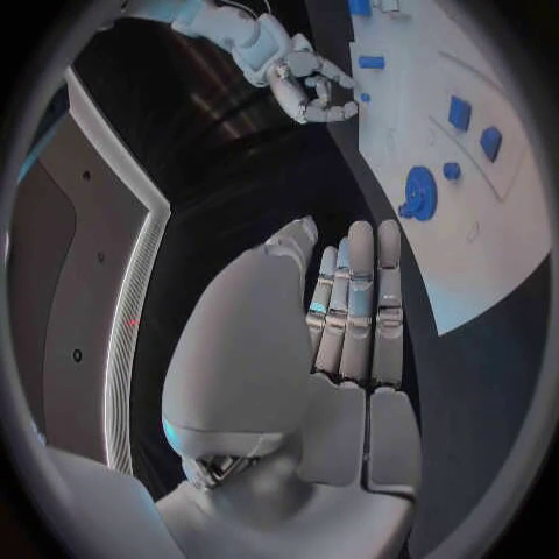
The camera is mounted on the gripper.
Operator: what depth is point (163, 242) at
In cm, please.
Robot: 135
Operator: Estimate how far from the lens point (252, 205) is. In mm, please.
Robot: 855
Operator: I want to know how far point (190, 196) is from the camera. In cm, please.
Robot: 136
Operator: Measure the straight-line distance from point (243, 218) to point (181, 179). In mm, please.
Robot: 1105
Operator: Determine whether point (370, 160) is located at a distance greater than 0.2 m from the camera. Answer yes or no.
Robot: yes
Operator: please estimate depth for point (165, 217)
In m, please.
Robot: 1.44
